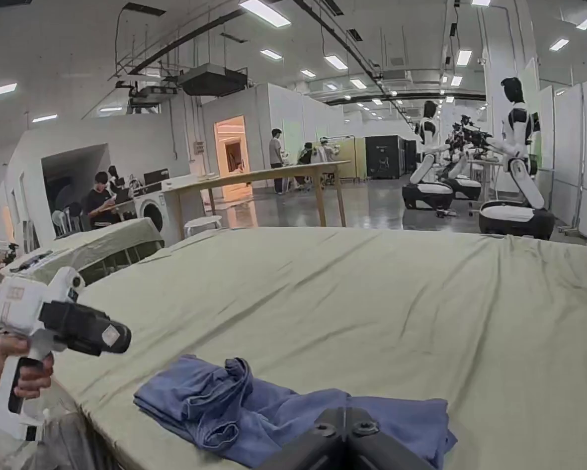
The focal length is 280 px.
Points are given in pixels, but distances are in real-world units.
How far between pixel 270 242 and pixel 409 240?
564 millimetres

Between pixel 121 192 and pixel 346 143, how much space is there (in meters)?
6.118

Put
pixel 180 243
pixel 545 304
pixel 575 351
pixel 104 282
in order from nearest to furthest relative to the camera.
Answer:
pixel 575 351, pixel 545 304, pixel 104 282, pixel 180 243

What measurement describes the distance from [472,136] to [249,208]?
478.1 cm

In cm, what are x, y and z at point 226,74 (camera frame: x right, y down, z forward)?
(-181.8, -411.8, 654.6)

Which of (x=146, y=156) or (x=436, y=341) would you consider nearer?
(x=436, y=341)

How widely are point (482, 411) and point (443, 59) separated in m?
9.702

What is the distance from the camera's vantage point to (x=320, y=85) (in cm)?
805.2

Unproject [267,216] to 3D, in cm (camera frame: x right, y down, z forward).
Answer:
(-47.0, -34.1, 503.9)

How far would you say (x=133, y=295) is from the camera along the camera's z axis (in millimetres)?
844

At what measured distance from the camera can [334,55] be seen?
6.424m

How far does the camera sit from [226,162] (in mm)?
8129

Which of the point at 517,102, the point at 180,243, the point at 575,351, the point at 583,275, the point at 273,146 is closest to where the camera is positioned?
the point at 575,351

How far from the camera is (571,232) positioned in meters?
2.082

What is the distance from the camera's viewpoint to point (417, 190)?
11.690 ft

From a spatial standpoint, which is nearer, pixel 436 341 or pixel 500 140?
pixel 436 341

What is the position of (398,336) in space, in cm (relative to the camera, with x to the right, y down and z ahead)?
(18.1, 17.4, 44.2)

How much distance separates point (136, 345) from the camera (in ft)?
1.761

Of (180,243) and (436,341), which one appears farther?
(180,243)

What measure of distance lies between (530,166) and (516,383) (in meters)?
2.518

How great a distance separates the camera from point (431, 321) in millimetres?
465

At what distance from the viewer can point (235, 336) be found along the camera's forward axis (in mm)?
522

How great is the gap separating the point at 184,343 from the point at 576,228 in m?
3.678
